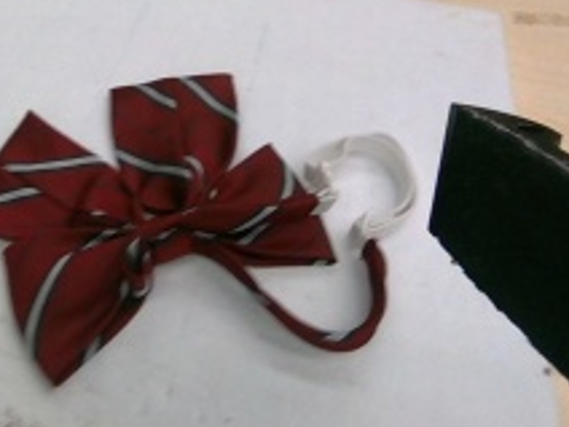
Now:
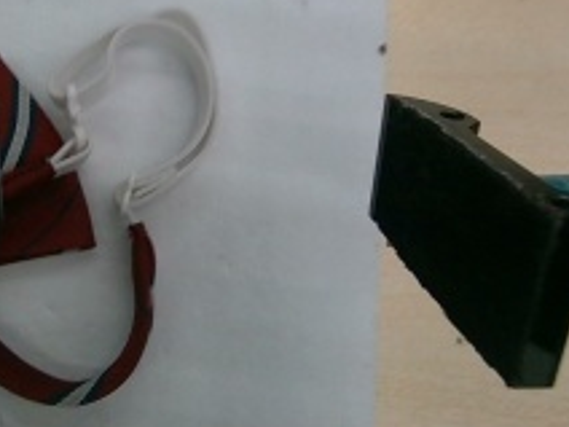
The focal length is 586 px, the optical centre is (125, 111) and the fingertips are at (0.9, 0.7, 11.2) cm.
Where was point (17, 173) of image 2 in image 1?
[290, 200]
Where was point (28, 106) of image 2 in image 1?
[290, 175]
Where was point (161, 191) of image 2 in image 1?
[386, 227]
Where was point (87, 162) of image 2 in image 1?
[328, 211]
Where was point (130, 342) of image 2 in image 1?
[373, 310]
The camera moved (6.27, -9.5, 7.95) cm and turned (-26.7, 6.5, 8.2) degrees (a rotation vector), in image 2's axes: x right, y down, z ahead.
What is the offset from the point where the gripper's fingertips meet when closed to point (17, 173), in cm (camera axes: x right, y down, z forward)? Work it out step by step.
Same point in image 1: (290, 200)
Lens distortion: small
With the camera's turn undone = (290, 200) rotated by (26.7, -6.5, -8.2) degrees = (216, -99)
Disparity in y = -99 - 173 = -272 px
Pixels from centre = -99 - 111 = -210 px
Depth = (focal length · move down - pixels from centre · move ahead) / disparity = (586 · (-9.5) - (-210) · 7.95) / (-272) = (-5567 - (-1669.5)) / (-272) = -3897.5 / (-272) = 14.3 cm
Right of the camera = (x - centre x) · depth / focal length = (17 - 125) · 14.3 / 586 = -2.6 cm
Down from the camera = (y - centre y) · depth / focal length = (173 - 111) · 14.3 / 586 = 1.5 cm
Offset = (right, down, depth) - fingertips = (-2.6, 1.5, 14.3) - (0.9, 0.7, 11.2) = (-3.5, 0.8, 3.1) cm
Would closing now pinch that exact spot? no
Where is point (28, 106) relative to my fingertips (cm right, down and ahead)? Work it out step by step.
Same point in image 1: (290, 175)
Lens distortion: small
With the camera's turn undone = (290, 175) rotated by (26.7, -6.5, -8.2) degrees = (215, -126)
Disparity in y = -126 - 106 = -232 px
Pixels from centre = -126 - 111 = -237 px
Depth = (focal length · move down - pixels from centre · move ahead) / disparity = (586 · (-9.5) - (-237) · 7.95) / (-232) = (-5567 - (-1884.15)) / (-232) = -3682.85 / (-232) = 15.9 cm
Right of the camera = (x - centre x) · depth / focal length = (28 - 125) · 15.9 / 586 = -2.6 cm
Down from the camera = (y - centre y) · depth / focal length = (106 - 111) · 15.9 / 586 = -0.1 cm
Offset = (right, down, depth) - fingertips = (-2.6, -0.1, 15.9) - (0.9, 0.7, 11.2) = (-3.5, -0.8, 4.7) cm
Would closing now pinch that exact spot? no
